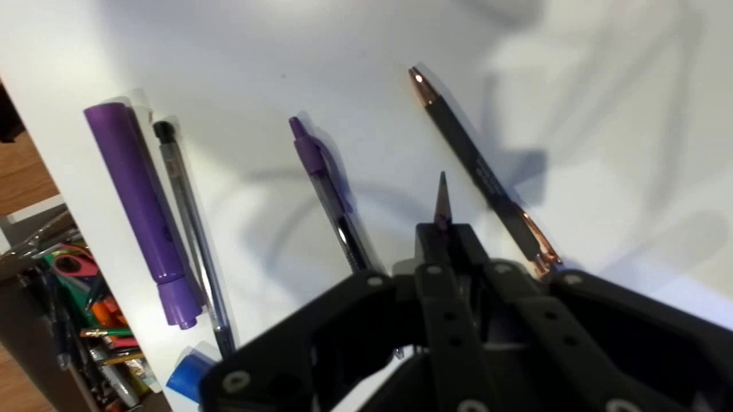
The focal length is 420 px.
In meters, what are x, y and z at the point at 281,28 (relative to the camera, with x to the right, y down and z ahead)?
(-0.043, -0.089, 0.208)

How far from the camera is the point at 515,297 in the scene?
4.28 inches

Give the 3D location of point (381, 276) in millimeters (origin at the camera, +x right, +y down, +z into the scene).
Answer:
(4, 20, 122)

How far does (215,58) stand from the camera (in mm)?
211

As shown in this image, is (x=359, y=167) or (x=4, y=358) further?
(x=4, y=358)

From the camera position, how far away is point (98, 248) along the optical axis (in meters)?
0.231

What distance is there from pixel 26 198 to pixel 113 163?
3.563 ft

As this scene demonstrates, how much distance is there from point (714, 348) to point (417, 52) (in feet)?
0.551

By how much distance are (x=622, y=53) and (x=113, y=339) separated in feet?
1.792

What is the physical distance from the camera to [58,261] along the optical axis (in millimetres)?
471

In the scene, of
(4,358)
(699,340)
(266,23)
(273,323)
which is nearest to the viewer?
(699,340)

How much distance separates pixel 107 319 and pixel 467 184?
462 mm

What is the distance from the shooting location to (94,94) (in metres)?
0.215

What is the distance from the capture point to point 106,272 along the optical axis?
23.3 cm

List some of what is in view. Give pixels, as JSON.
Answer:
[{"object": "thin pencil", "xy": [443, 201]}, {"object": "purple clear pen", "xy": [323, 178]}]

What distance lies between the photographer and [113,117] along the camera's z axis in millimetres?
203

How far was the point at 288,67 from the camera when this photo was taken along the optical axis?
21.1 cm

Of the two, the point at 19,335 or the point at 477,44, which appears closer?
the point at 477,44
